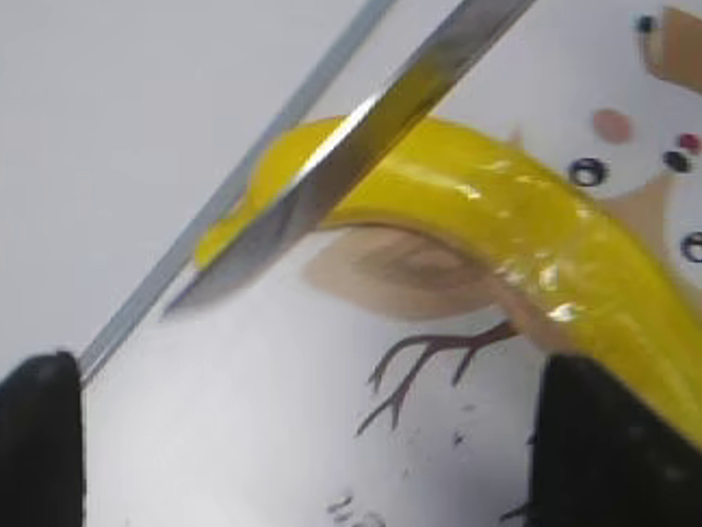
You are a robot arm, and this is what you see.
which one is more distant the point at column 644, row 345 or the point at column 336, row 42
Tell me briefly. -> The point at column 336, row 42 is further away.
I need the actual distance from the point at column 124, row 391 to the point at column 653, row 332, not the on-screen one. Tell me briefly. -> Approximately 156 millimeters.
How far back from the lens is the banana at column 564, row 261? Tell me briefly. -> It's roughly 301 millimeters from the lens.
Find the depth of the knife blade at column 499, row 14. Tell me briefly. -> The depth is 341 millimeters.
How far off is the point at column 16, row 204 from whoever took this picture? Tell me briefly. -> Its depth is about 346 millimeters.
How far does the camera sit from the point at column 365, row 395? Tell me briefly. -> Somewhere near 322 millimeters.
